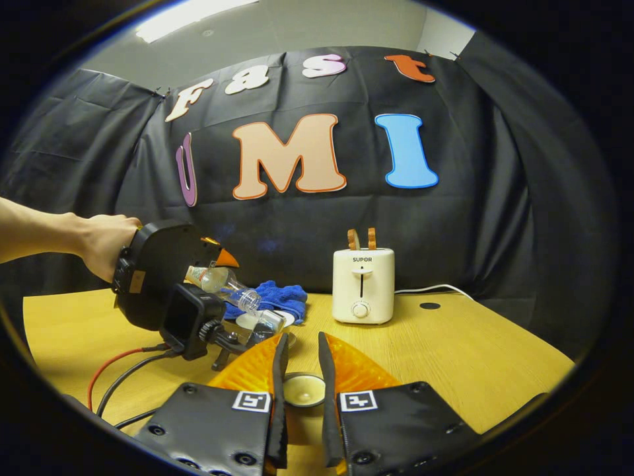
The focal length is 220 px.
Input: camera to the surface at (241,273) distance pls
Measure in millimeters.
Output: Approximately 732 millimeters.
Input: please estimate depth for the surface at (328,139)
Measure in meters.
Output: Approximately 0.607 meters.
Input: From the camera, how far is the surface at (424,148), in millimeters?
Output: Approximately 548 millimeters.
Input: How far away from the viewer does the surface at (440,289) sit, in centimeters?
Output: Approximately 57.0 centimeters.
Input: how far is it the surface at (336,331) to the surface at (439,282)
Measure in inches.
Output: Approximately 15.7 inches.
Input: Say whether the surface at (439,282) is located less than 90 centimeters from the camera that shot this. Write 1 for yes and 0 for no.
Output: 1
